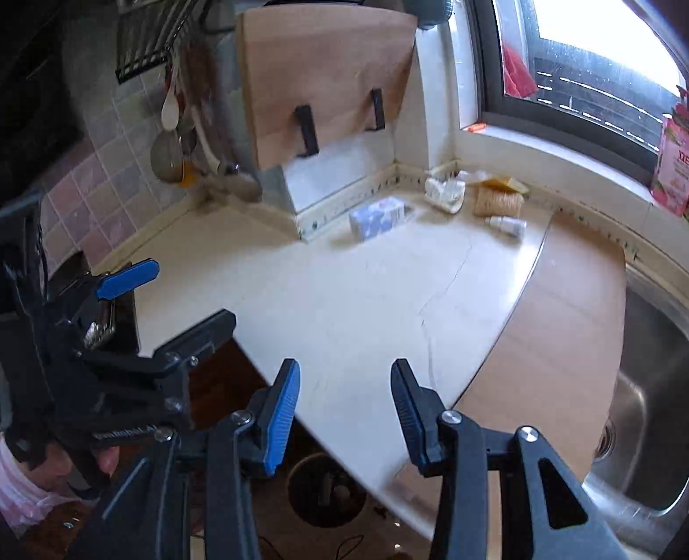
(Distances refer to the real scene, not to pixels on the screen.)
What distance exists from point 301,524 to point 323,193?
1014 mm

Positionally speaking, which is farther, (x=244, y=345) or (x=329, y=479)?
(x=329, y=479)

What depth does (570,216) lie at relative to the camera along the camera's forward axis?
367mm

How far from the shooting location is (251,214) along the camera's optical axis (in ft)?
1.83

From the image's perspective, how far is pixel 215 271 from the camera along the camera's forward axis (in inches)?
17.39

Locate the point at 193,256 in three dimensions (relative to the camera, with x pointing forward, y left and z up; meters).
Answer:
(0.503, 0.315, 0.053)

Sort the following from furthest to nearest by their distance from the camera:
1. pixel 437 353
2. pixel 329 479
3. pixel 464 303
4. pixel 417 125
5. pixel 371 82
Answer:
pixel 329 479
pixel 417 125
pixel 371 82
pixel 464 303
pixel 437 353

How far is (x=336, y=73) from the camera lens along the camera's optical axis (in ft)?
0.95

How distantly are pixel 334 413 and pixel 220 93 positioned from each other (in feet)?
1.66

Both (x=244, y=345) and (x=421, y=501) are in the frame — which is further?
(x=244, y=345)

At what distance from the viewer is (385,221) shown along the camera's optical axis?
0.41 m

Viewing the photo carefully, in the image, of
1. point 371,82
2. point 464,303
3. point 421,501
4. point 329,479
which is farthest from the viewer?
point 329,479

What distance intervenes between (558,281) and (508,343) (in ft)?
0.45

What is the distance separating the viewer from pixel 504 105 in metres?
0.46

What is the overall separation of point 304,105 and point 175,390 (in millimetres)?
346

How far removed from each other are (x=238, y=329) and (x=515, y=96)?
750 millimetres

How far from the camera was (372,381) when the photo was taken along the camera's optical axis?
9.87 inches

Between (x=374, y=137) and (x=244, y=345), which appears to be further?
(x=374, y=137)

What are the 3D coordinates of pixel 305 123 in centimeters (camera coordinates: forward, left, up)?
(31.4, 5.2, 20.8)

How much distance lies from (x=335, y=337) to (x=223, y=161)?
0.40 metres

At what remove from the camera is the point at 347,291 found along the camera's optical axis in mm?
346

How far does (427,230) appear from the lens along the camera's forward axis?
1.346 ft

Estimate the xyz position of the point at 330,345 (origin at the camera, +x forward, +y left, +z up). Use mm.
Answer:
(290, 15, -72)
